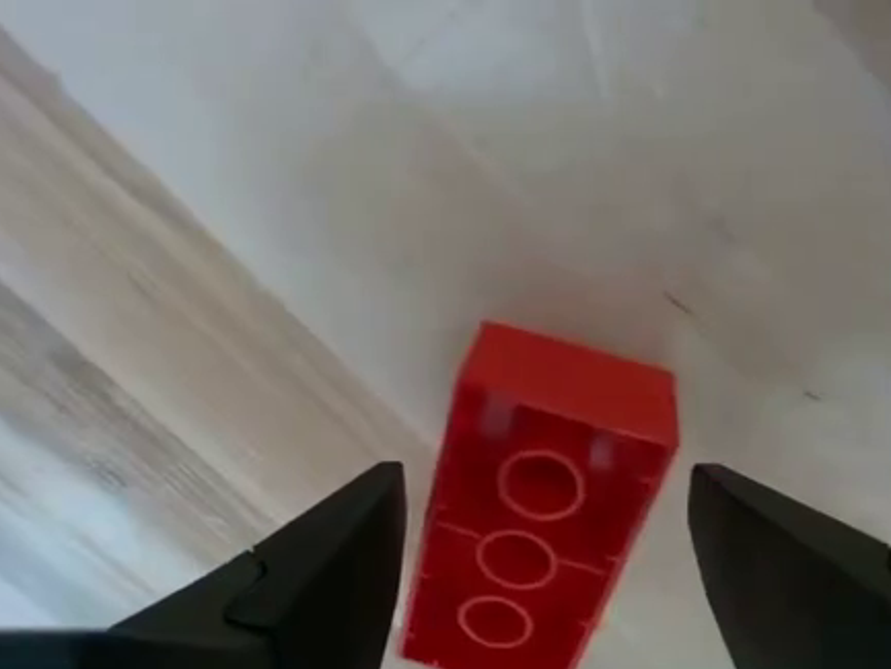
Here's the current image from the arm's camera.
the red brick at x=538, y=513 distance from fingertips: 0.016 meters
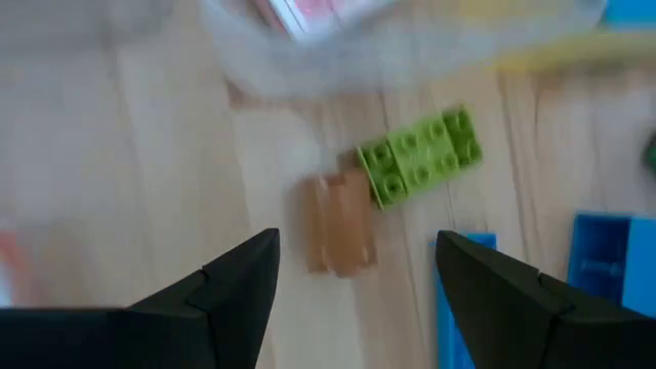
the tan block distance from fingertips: 0.034 meters
